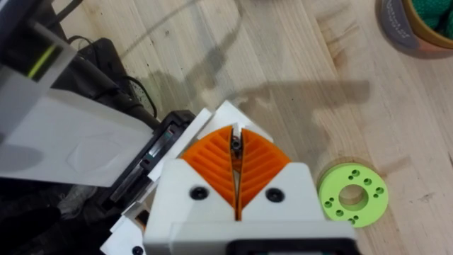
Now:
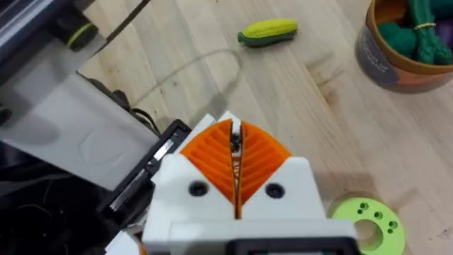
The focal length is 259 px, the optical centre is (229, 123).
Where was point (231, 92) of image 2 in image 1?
[229, 46]
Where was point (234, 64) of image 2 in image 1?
[234, 12]
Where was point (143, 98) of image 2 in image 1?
[132, 48]
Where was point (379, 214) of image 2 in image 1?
[368, 181]
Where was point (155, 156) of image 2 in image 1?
[150, 152]
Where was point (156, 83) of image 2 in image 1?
[145, 30]
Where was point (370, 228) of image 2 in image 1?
[357, 191]
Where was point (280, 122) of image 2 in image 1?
[282, 84]
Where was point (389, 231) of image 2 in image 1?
[375, 195]
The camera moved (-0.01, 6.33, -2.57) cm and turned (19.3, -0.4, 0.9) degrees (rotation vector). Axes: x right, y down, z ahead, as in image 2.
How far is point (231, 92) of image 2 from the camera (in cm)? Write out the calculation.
In image 1: (229, 46)
Lens distortion: small
Corrected for the turn = (229, 46) rotated by (-19.3, 0.4, -0.9) degrees = (230, 135)
Shift in y = 135 - 92 = 43 px
Pixels from centre = 135 - 123 = 12 px
Depth = (focal length * move down - pixels from centre * move ahead) / shift = (259 * 6.33 - 12 * (-2.57)) / 43 = (1639.47 - (-30.84)) / 43 = 1670.31 / 43 = 38.8 cm
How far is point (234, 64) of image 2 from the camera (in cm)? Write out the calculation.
In image 1: (234, 12)
Lens distortion: small
Corrected for the turn = (234, 12) rotated by (-19.3, 0.4, -0.9) degrees = (234, 105)
Shift in y = 105 - 64 = 41 px
Pixels from centre = 105 - 123 = -18 px
Depth = (focal length * move down - pixels from centre * move ahead) / shift = (259 * 6.33 - (-18) * (-2.57)) / 41 = (1639.47 - 46.26) / 41 = 1593.21 / 41 = 38.9 cm
